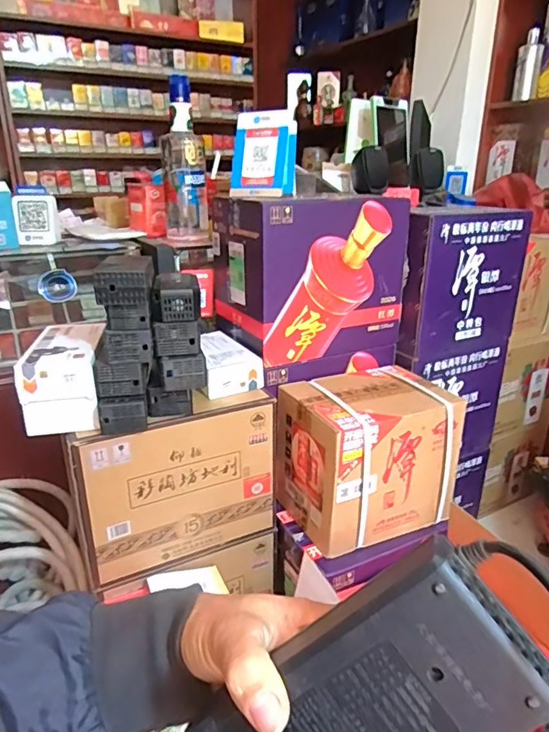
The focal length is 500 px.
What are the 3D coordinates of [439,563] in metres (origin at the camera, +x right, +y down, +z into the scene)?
(0.075, 0.090, 0.225)

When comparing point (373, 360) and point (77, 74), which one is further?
point (77, 74)

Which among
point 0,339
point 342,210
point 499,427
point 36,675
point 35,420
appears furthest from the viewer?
point 499,427

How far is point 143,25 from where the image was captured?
6.787ft

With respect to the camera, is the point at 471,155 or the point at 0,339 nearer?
the point at 0,339

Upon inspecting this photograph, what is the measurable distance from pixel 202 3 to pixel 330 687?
2.892 m

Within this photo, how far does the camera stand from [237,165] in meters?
1.057

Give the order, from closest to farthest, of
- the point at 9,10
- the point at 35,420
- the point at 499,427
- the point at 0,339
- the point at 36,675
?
the point at 36,675 → the point at 35,420 → the point at 0,339 → the point at 499,427 → the point at 9,10

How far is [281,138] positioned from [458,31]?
1084 millimetres

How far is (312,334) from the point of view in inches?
42.12

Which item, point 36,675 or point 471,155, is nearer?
point 36,675

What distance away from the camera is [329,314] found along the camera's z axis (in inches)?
42.39

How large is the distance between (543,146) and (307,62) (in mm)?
1457

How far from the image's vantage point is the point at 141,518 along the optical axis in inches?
36.68

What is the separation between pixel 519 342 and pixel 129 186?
114.0cm

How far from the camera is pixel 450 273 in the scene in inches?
43.86

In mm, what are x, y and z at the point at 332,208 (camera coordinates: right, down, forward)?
(115, -313, 991)

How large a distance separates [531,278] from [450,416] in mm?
627

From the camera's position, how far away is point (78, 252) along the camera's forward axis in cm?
116.0

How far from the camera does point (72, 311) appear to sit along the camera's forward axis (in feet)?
4.402

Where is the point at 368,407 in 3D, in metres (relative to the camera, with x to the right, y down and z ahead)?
(0.182, 0.081, 0.968)

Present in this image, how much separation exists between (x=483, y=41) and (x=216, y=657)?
194.2 cm

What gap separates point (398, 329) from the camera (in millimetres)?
1171
